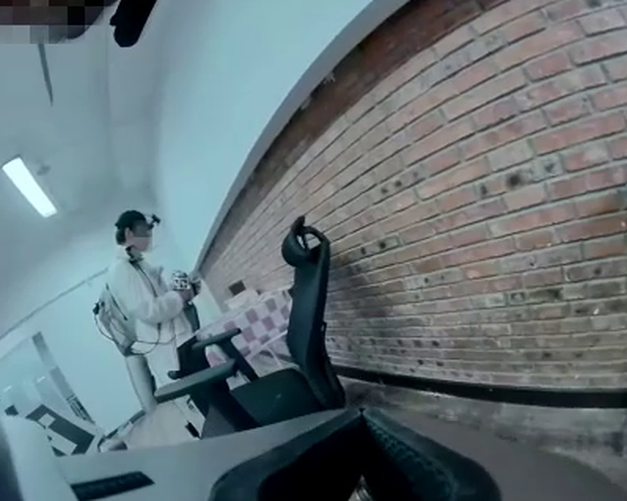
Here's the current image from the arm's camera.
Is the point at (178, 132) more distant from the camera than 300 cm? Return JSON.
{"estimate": false}

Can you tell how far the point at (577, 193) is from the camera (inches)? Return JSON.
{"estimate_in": 14.0}

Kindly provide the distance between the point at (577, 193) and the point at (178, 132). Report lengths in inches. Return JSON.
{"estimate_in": 92.4}

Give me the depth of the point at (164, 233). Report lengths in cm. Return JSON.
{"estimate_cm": 350.5}

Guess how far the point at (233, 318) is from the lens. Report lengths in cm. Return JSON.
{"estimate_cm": 130.5}

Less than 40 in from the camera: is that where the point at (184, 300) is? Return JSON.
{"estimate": false}

